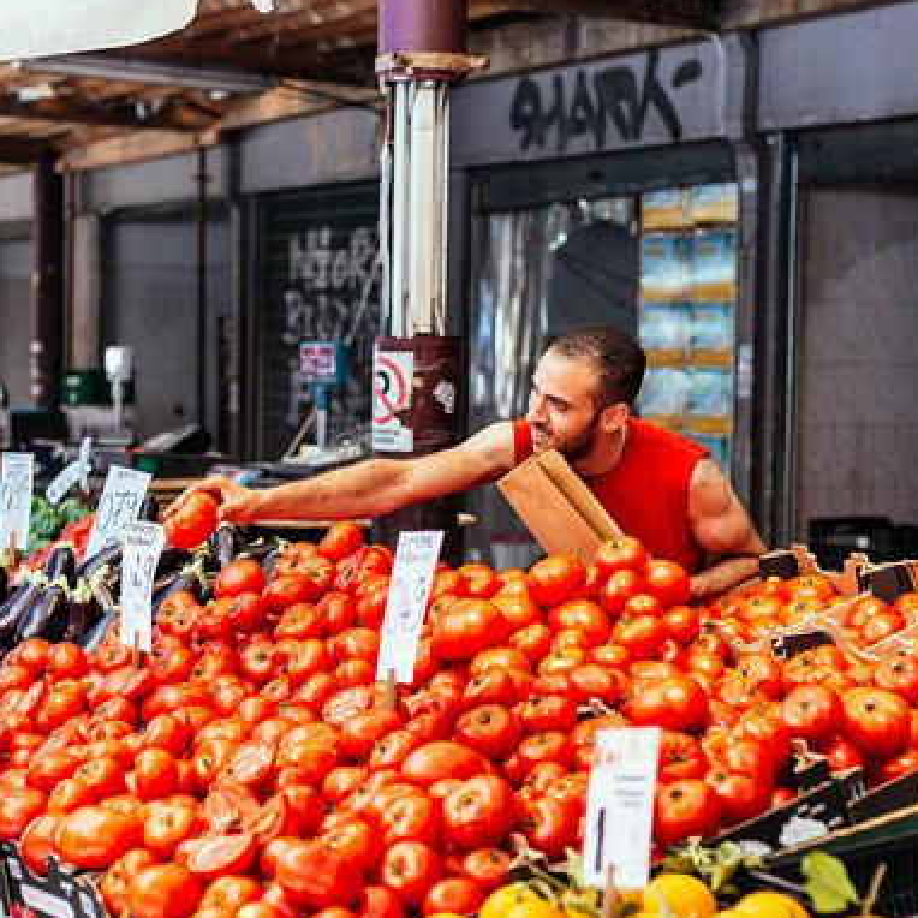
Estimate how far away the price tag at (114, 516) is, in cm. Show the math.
Edge pixels: (120, 466), (90, 557)
Real size ≈ 25.4 cm
Size in pixels = √((120 - 90)² + (557 - 466)²) = 96 px
Focal length ≈ 1850 px
Distance = focal length · real size / size in pixels = 1850 · 25.4 / 96 = 489.5 cm
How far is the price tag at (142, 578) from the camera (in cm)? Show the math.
Edge pixels: (147, 521), (129, 648)
Real size ≈ 27.7 cm
Size in pixels = √((147 - 129)² + (648 - 521)²) = 128 px
Distance = focal length · real size / size in pixels = 1850 · 27.7 / 128 = 400.4 cm
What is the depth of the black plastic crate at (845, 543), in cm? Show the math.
Edge pixels: (808, 543), (890, 539)
Real size ≈ 39.2 cm
Size in pixels = √((890 - 808)² + (543 - 539)²) = 82 px
Distance = focal length · real size / size in pixels = 1850 · 39.2 / 82 = 884.4 cm
